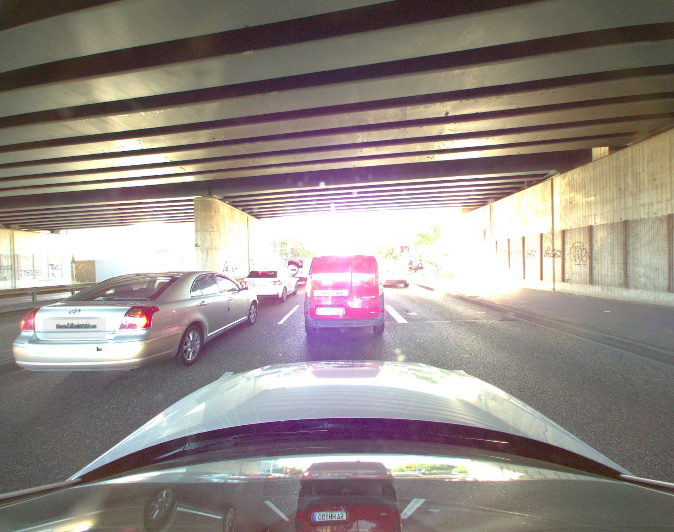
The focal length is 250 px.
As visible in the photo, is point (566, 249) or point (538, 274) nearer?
point (566, 249)

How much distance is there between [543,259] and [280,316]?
11047 mm

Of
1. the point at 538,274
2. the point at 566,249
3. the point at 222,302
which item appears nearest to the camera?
the point at 222,302

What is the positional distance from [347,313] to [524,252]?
10.8 m

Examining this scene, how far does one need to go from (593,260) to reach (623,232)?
124 cm

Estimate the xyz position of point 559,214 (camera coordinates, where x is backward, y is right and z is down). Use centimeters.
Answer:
(-989, 855, -194)

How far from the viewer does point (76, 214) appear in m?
16.9

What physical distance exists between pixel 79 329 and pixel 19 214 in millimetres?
22541

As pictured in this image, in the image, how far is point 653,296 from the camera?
6948 mm

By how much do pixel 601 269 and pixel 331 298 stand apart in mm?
9366

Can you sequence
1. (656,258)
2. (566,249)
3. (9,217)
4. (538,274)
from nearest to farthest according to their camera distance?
(656,258), (566,249), (538,274), (9,217)

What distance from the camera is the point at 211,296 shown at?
461 cm

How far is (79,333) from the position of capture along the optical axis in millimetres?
3062

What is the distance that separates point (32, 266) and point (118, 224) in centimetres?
786

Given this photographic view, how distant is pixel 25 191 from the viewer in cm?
1171

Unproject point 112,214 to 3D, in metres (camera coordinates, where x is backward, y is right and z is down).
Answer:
(-17.67, -16.02, -3.49)

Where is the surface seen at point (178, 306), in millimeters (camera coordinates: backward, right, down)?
(-3673, -2379, 606)

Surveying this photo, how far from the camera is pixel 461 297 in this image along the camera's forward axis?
34.5 feet

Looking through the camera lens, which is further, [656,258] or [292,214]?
[292,214]

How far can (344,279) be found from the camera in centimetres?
520

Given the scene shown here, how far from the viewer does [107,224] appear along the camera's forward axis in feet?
69.9

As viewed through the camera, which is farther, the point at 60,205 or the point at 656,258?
the point at 60,205

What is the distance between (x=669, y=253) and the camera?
6.56 meters
